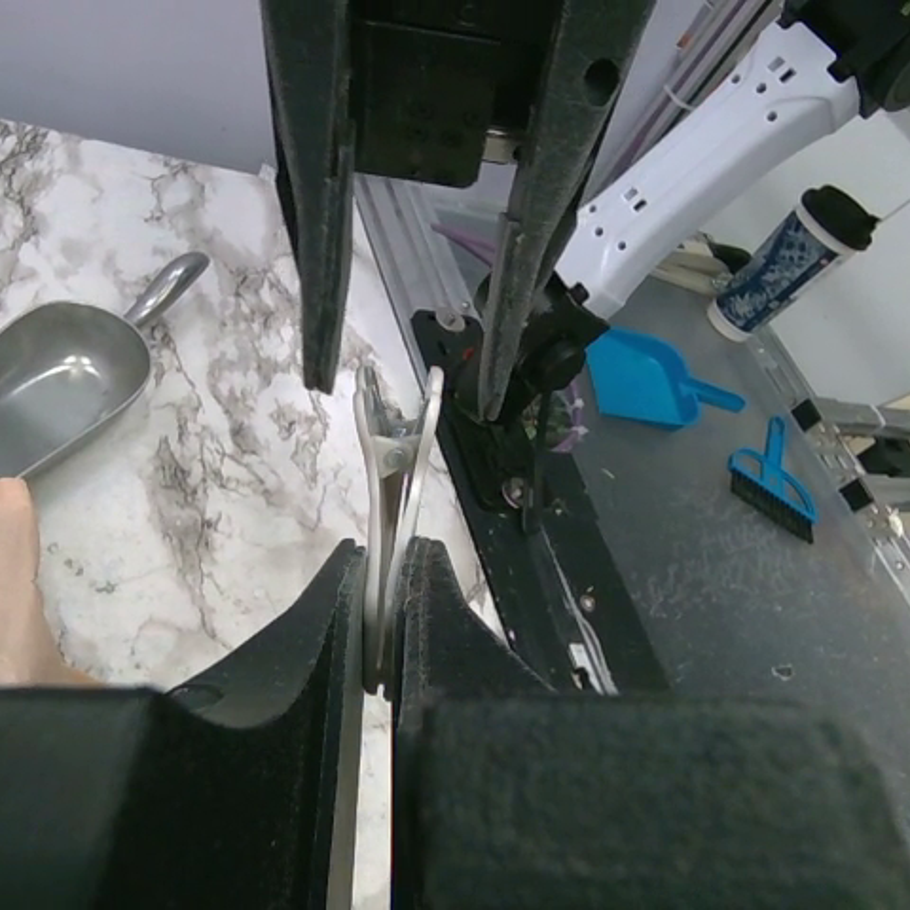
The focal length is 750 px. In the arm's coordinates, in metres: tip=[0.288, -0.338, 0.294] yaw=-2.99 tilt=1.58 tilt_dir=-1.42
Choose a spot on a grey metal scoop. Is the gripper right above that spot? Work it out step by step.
Grey metal scoop: at (65, 368)
Spot straight below the gripper: (161, 858)
Error right in the image ≈ -0.118 m
Error up in the image ≈ 0.262 m
Image right, in the arm's axes = (cos(yaw), sin(yaw)) = (cos(-2.99), sin(-2.99)) = (-0.989, -0.151)
Image up, in the arm's axes = (-sin(yaw), cos(yaw)) = (0.151, -0.989)
Move = error right × image right + error up × image up = -0.118 × (-0.989, -0.151) + 0.262 × (0.151, -0.989) = (0.156, -0.241) m
New position = tip + move = (0.288, -0.338) + (0.156, -0.241) = (0.444, -0.579) m
Length of the move = √(0.156² + (-0.241)²) = 0.287 m
Lined up (within 0.02 m)? 0.287 ≥ 0.02, so no
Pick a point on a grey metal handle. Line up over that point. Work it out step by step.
Grey metal handle: at (186, 266)
Spot straight below the gripper: (161, 858)
Error right in the image ≈ -0.067 m (measured parallel to the ground, though from here the point appears right of the landing spot)
Error up in the image ≈ 0.340 m
Image right, in the arm's axes = (cos(yaw), sin(yaw)) = (cos(-2.99), sin(-2.99)) = (-0.989, -0.151)
Image up, in the arm's axes = (-sin(yaw), cos(yaw)) = (0.151, -0.989)
Move = error right × image right + error up × image up = -0.067 × (-0.989, -0.151) + 0.340 × (0.151, -0.989) = (0.118, -0.326) m
New position = tip + move = (0.288, -0.338) + (0.118, -0.326) = (0.406, -0.664) m
Length of the move = √(0.118² + (-0.326)²) = 0.347 m
Lined up before the move (within 0.02 m)? 0.347 ≥ 0.02, so no
